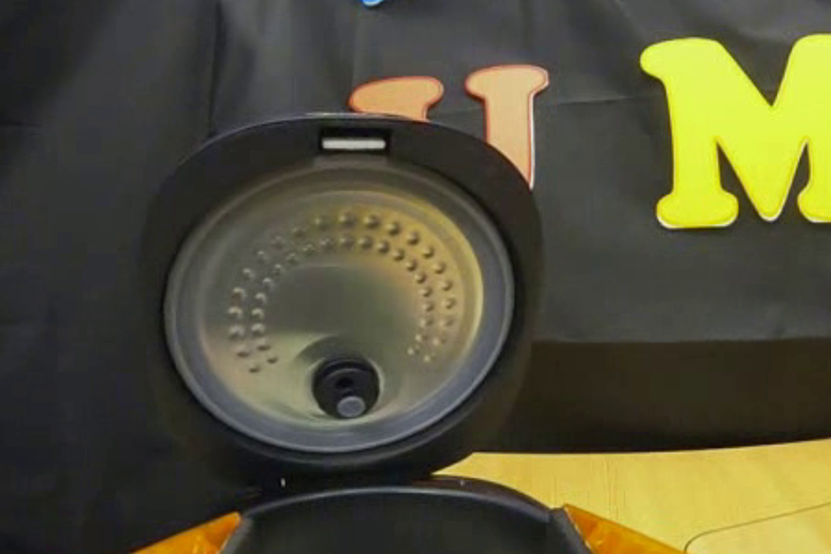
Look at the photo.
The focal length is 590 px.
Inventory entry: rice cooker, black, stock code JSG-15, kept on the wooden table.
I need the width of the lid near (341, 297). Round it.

22 cm.

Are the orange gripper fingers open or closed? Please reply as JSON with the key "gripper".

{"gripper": "open"}

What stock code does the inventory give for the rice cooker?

The stock code for the rice cooker is JSG-15.

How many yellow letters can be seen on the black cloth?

There is one yellow letter on the black cloth.

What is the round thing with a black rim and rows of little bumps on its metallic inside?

A cooker's open lid

